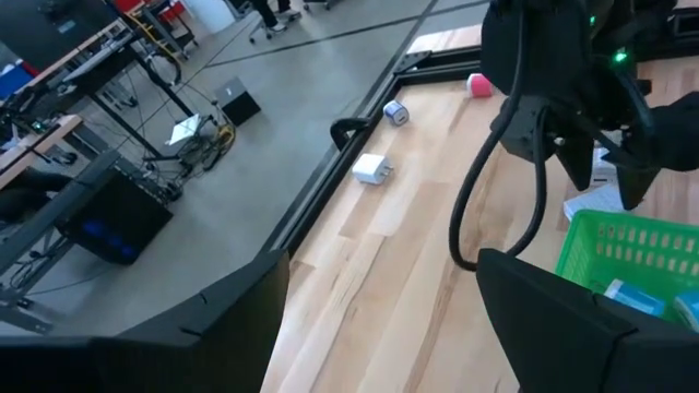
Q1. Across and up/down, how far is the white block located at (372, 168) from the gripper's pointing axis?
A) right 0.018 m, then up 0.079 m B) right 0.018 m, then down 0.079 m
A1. B

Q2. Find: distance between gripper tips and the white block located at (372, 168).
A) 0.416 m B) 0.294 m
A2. A

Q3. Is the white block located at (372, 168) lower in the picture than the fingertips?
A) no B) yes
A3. A

